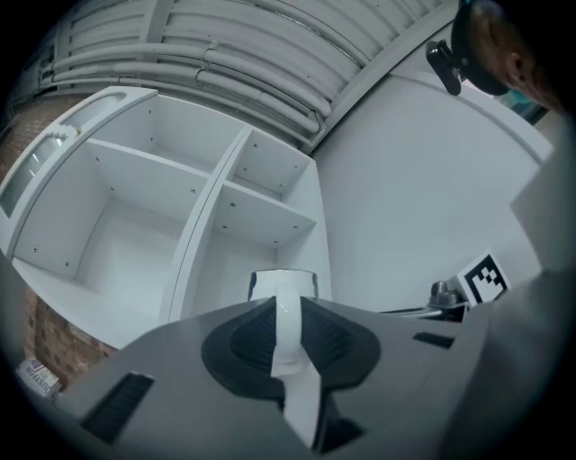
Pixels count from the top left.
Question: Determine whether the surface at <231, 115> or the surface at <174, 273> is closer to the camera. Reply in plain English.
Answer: The surface at <174, 273> is in front.

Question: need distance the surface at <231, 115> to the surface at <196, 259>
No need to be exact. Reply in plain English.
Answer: They're about 131 centimeters apart.

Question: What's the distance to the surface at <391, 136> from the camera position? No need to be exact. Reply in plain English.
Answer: It's roughly 59 centimeters from the lens.

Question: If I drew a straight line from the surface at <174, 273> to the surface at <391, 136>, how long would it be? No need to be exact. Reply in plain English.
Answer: Roughly 108 centimeters.

